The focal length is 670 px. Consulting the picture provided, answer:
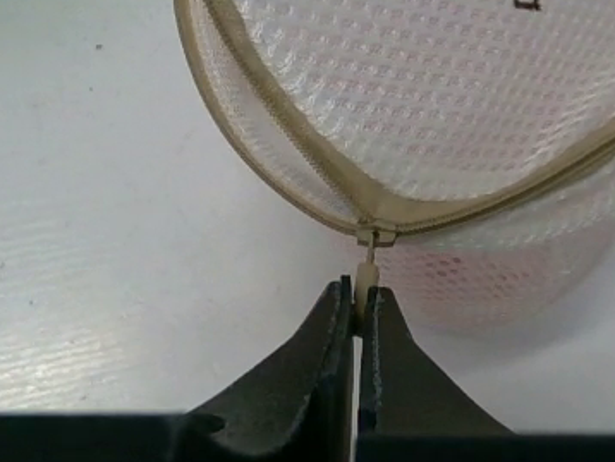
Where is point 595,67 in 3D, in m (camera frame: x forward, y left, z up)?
(0.176, -0.079, 0.045)

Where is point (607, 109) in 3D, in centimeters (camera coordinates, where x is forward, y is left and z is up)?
(17.5, -8.2, 3.4)

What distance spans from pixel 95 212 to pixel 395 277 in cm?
13.4

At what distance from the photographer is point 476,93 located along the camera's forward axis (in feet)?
0.54

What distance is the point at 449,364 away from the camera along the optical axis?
0.989 feet

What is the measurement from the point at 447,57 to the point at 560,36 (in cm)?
3.6

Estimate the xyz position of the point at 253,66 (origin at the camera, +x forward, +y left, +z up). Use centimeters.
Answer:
(14.7, 1.1, 3.6)

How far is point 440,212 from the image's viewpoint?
16.2 centimetres

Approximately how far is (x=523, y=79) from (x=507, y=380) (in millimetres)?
178

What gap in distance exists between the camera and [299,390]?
0.289ft

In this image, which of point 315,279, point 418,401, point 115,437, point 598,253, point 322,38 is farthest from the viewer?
point 598,253

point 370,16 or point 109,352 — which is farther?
point 109,352

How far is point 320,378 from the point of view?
0.305ft

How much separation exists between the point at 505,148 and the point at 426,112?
0.03m

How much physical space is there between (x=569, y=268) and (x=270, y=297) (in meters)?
0.15

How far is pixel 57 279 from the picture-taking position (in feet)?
0.96

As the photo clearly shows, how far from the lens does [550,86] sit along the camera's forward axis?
17.1cm

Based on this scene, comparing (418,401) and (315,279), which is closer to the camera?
(418,401)

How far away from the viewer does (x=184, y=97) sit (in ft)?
1.07

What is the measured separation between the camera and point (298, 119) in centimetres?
15.1

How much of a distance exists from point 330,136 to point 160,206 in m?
0.17

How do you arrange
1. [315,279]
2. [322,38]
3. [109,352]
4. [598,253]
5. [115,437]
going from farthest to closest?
[598,253]
[315,279]
[109,352]
[322,38]
[115,437]

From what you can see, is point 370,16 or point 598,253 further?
point 598,253
